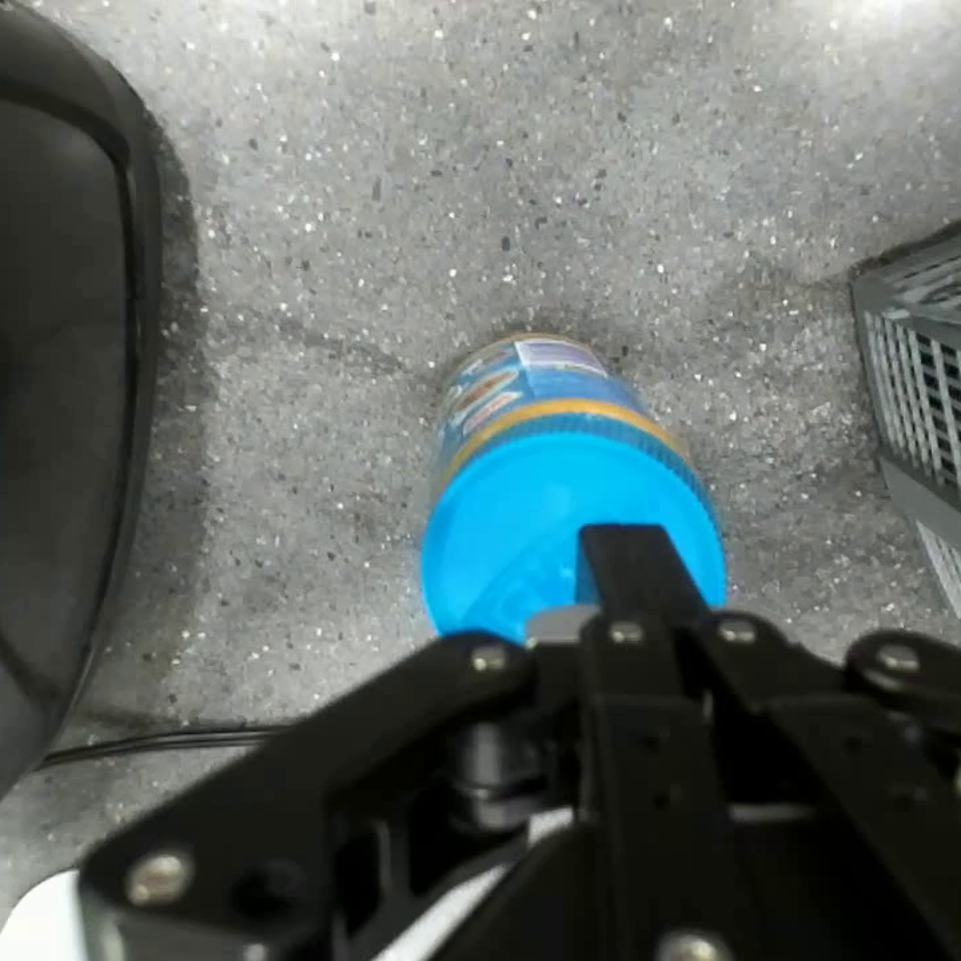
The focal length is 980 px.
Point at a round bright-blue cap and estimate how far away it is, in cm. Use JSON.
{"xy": [557, 482], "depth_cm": 22.2}
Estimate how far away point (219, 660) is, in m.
0.383
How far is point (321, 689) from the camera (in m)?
0.388
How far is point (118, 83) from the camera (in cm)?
30.4
